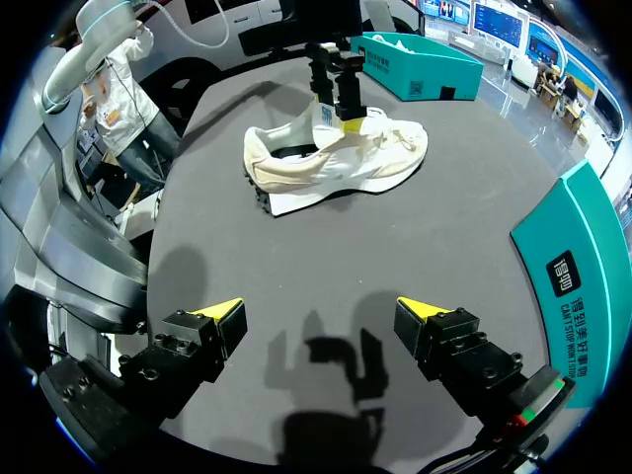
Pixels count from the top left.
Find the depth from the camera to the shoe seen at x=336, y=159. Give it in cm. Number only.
25.0

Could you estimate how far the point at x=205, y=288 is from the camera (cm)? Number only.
25.9

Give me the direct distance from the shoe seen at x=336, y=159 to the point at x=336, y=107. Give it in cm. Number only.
6.8

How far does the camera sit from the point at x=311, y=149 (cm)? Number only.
29.2

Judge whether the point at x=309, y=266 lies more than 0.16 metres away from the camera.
Yep

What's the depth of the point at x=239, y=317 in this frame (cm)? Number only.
10.2

